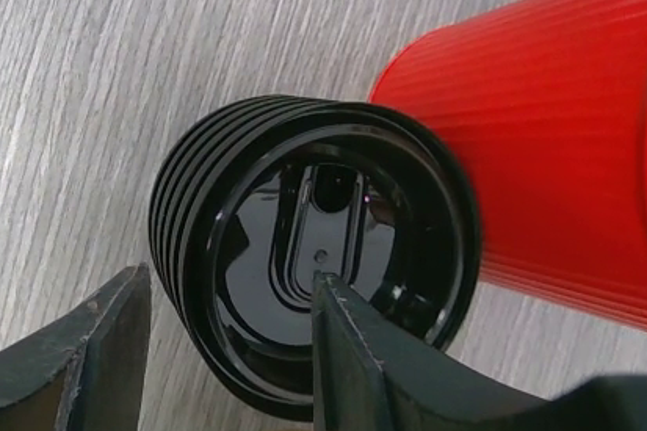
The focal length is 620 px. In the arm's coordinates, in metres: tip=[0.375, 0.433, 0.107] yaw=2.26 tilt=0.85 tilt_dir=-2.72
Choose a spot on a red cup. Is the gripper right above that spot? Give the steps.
Red cup: at (585, 99)
Going straight down, the gripper lands at: (216, 277)
Offset right in the picture: about 0.076 m
Offset up in the picture: about 0.045 m
Picture right, in the arm's axes = (cos(yaw), sin(yaw)) = (cos(2.26), sin(2.26)) = (-0.636, 0.772)
Picture up, in the arm's axes = (-sin(yaw), cos(yaw)) = (-0.772, -0.636)
Move = offset right * picture right + offset up * picture up = 0.076 * (-0.636, 0.772) + 0.045 * (-0.772, -0.636) = (-0.083, 0.030) m
New position = tip + move = (0.375, 0.433) + (-0.083, 0.030) = (0.292, 0.463) m
Distance to move = sqrt((-0.083)^2 + 0.030^2) = 0.088 m
Lined up (within 0.02 m)? 0.088 >= 0.02, so no
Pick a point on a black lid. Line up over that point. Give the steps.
Black lid: at (281, 190)
Going straight down, the gripper lands at: (216, 277)
Offset right in the picture: about 0.021 m
Offset up in the picture: about 0.023 m
Picture right, in the arm's axes = (cos(yaw), sin(yaw)) = (cos(2.26), sin(2.26)) = (-0.636, 0.772)
Picture up, in the arm's axes = (-sin(yaw), cos(yaw)) = (-0.772, -0.636)
Move = offset right * picture right + offset up * picture up = 0.021 * (-0.636, 0.772) + 0.023 * (-0.772, -0.636) = (-0.031, 0.002) m
New position = tip + move = (0.375, 0.433) + (-0.031, 0.002) = (0.344, 0.435) m
Distance to move = sqrt((-0.031)^2 + 0.002^2) = 0.031 m
Lined up already (within 0.02 m)? 0.031 >= 0.02, so no
